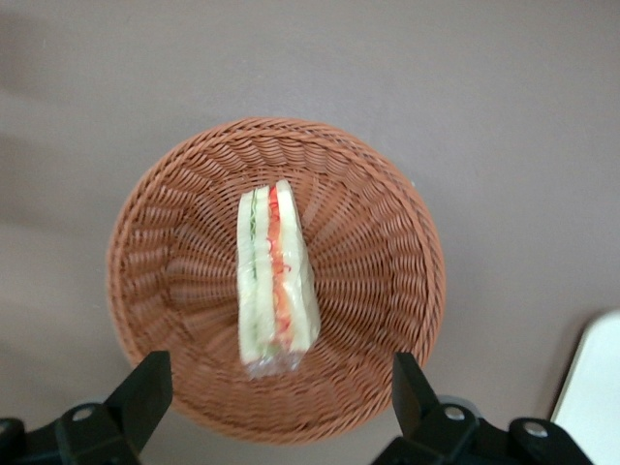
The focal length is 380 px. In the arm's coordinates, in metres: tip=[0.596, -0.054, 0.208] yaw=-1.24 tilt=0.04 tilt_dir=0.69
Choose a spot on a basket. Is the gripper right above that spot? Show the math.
Basket: pixel (387, 290)
Going straight down, the gripper lands at: (297, 292)
Error right in the image ≈ 0.082 m
Error up in the image ≈ -0.024 m
Image right, in the arm's axes = (cos(yaw), sin(yaw)) = (cos(-1.24), sin(-1.24)) = (0.325, -0.946)
Image up, in the arm's axes = (-sin(yaw), cos(yaw)) = (0.946, 0.325)
Move = error right · image right + error up · image up = 0.082 · (0.325, -0.946) + (-0.024) · (0.946, 0.325) = (0.004, -0.085) m
New position = tip + move = (0.596, -0.054) + (0.004, -0.085) = (0.600, -0.139) m
Length of the move = √(0.004² + (-0.085)²) = 0.085 m
Lined up (within 0.02 m)? 0.085 ≥ 0.02, so no
